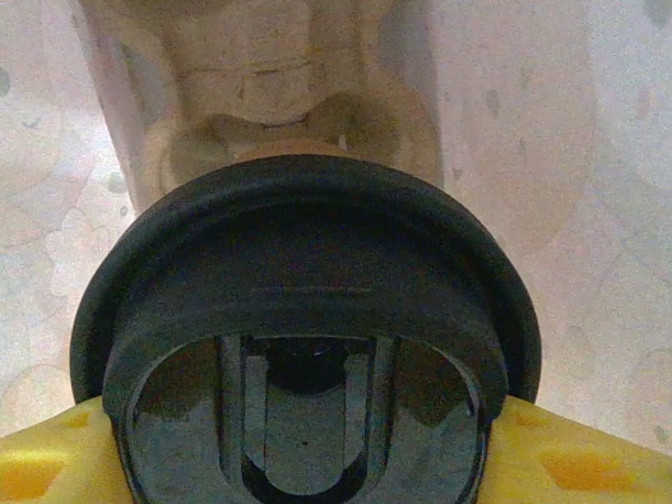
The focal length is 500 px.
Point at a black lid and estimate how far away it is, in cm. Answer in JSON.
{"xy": [306, 334], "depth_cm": 6.8}
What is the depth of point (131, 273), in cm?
8.3
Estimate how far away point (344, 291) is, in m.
0.068
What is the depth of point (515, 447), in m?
0.070
